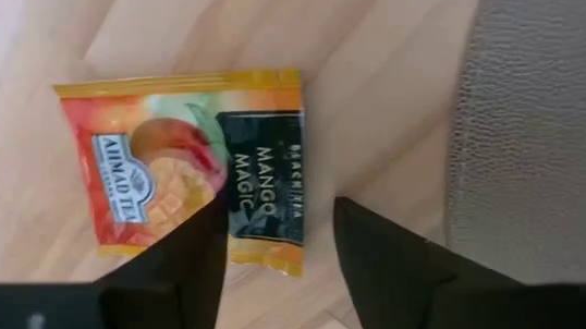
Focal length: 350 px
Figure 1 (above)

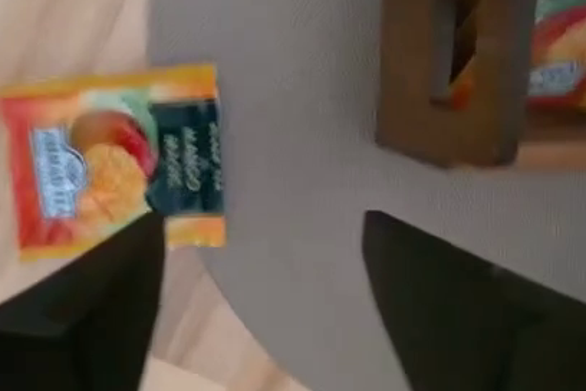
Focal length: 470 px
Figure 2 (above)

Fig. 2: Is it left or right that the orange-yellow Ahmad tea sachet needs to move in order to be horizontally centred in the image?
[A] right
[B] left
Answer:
[A] right
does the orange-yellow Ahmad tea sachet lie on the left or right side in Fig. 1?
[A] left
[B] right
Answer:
[A] left
